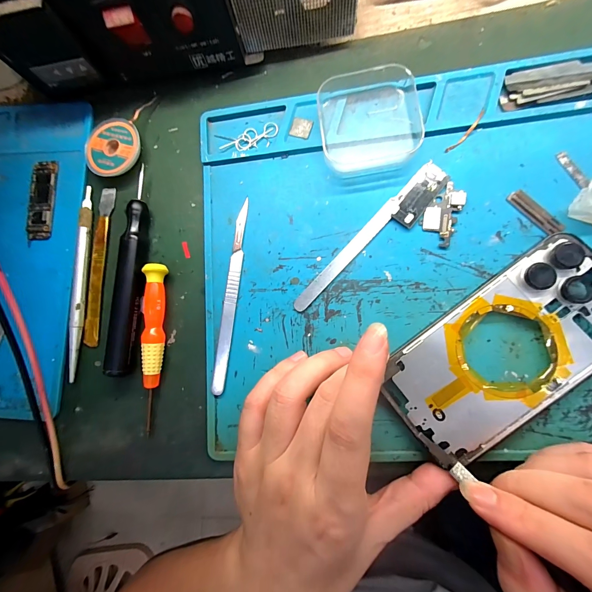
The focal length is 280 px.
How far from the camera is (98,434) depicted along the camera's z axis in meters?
0.20

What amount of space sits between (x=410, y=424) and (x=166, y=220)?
0.22m

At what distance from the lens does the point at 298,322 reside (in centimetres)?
19.0

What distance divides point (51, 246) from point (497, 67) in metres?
0.34

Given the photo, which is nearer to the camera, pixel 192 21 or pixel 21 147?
pixel 192 21

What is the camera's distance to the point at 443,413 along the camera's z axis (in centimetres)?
16.5

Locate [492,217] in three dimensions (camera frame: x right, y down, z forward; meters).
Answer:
(0.126, -0.050, 0.181)

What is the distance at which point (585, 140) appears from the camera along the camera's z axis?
17.9 cm

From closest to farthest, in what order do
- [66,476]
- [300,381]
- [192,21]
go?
1. [300,381]
2. [192,21]
3. [66,476]

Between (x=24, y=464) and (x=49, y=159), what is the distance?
230mm

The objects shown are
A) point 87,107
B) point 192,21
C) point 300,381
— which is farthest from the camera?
point 87,107

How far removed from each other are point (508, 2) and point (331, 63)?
12.8 cm

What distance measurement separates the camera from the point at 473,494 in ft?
0.46

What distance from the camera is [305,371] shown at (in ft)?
0.51

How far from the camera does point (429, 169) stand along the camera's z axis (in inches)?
7.36

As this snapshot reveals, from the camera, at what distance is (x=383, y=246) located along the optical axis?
0.19 metres

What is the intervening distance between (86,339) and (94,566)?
3.914 ft

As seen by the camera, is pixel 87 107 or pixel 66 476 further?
pixel 87 107

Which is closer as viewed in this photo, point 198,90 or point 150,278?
point 150,278

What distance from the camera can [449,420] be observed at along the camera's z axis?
0.16 m

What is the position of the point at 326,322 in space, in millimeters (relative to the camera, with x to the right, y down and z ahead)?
(20, 18, 187)

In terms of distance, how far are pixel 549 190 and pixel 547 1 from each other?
13.4cm

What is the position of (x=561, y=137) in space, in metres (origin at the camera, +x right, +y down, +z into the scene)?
(0.169, -0.101, 0.180)
